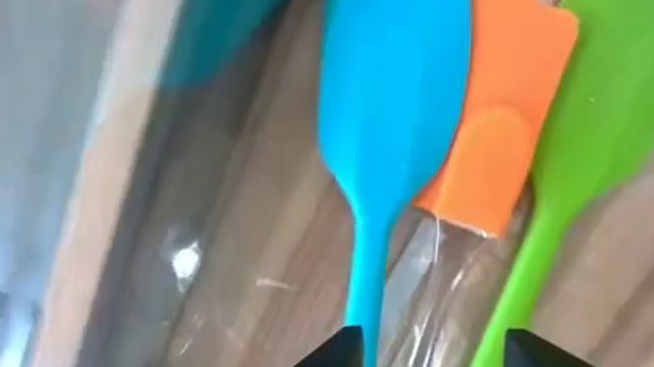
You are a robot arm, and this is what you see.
which vertical way in the frame should the gripper move to line up with the blue spoon @ x=389, y=83? up
Left or right: which way does the blue spoon @ x=389, y=83 travel to reach the orange spatula @ x=504, y=116 in this shot? right
in the frame, does the blue spoon @ x=389, y=83 sit left or right of the green spatula @ x=574, y=179? left
If we drive the gripper forward 27 mm, do the fingertips go past the point where they'd be even with the green spatula @ x=574, y=179? Answer yes or no. No
Relative to the green spatula @ x=574, y=179, is the blue spoon @ x=389, y=83 up or down in the image? up
